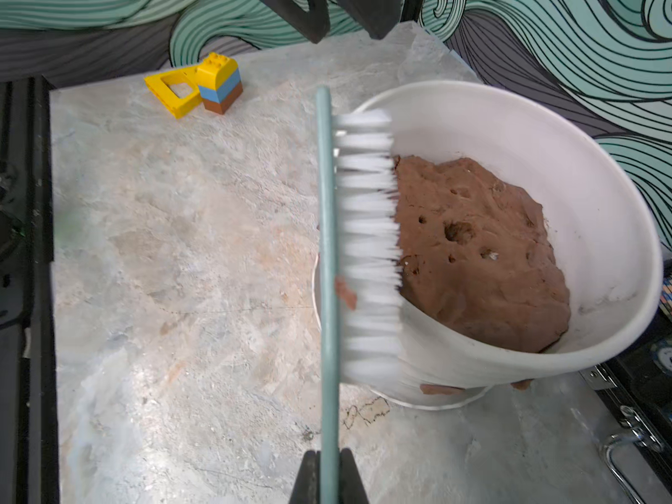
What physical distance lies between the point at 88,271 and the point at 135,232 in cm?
5.9

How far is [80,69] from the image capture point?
420mm

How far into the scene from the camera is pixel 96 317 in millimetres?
274

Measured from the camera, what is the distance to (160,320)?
0.914 ft

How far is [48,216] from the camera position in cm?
30.9

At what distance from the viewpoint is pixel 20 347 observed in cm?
25.8

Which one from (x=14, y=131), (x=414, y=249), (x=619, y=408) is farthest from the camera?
(x=14, y=131)

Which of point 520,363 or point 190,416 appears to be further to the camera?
point 190,416

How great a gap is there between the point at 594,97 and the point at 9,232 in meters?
0.761

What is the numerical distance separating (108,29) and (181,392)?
50.6cm

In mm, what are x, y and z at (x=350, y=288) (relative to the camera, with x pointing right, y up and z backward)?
(4, -9, -79)

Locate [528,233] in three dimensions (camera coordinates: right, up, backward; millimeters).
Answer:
(133, 12, -204)

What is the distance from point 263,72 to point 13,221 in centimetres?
35.3

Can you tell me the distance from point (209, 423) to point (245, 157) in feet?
0.913

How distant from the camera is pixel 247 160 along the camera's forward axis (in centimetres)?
35.4

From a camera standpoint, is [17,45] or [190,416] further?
[17,45]

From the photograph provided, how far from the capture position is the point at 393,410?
273mm

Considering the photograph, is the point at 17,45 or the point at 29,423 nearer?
the point at 29,423

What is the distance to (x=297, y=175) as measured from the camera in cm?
35.3

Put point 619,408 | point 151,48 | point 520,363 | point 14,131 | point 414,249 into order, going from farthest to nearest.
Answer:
point 151,48
point 14,131
point 619,408
point 414,249
point 520,363

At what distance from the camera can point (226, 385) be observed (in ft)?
0.866

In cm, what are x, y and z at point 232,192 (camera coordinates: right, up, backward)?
(-12.6, 6.7, -33.5)

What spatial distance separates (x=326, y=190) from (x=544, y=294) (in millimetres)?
174
